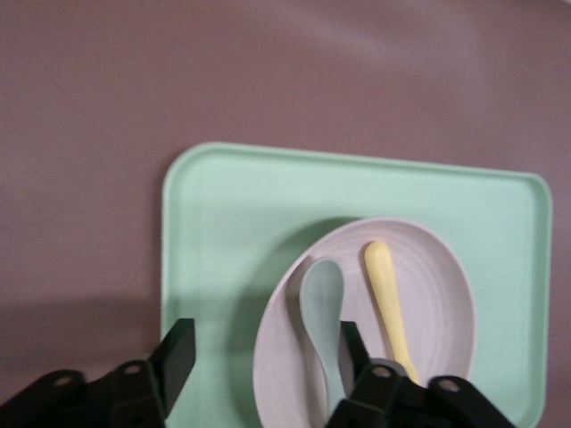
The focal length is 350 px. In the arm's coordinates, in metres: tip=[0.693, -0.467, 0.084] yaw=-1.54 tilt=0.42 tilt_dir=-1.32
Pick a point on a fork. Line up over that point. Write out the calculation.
Fork: pixel (386, 299)
Spot straight below the gripper: (229, 310)
Gap right in the picture ≈ 0.115 m
Gap up in the picture ≈ -0.001 m
Picture right, in the arm's axes = (cos(yaw), sin(yaw)) = (cos(-1.54), sin(-1.54)) = (0.031, -1.000)
Picture up, in the arm's axes = (-sin(yaw), cos(yaw)) = (1.000, 0.031)
Move = gap right × picture right + gap up × picture up = 0.115 × (0.031, -1.000) + (-0.001) × (1.000, 0.031) = (0.003, -0.115) m
Target = tip + move = (0.693, -0.467) + (0.003, -0.115) = (0.696, -0.582) m
Distance to move = √(0.003² + (-0.115)²) = 0.115 m
Lined up to begin with (within 0.02 m)? 0.115 ≥ 0.02, so no
